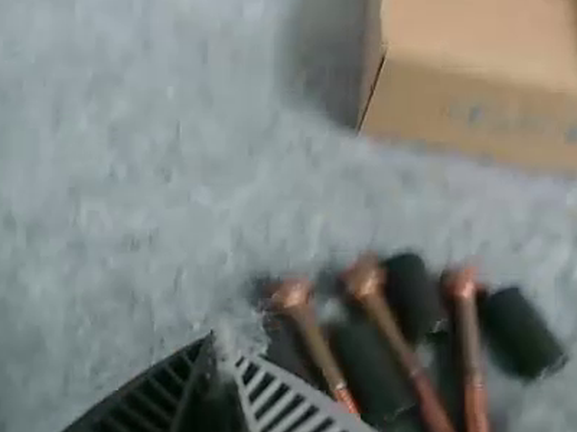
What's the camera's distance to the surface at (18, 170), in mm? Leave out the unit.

259

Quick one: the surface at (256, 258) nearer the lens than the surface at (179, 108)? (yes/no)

yes

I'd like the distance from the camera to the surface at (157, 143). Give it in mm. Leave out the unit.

280

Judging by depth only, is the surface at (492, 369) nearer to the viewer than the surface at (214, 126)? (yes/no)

yes

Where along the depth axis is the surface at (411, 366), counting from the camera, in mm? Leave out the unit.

224

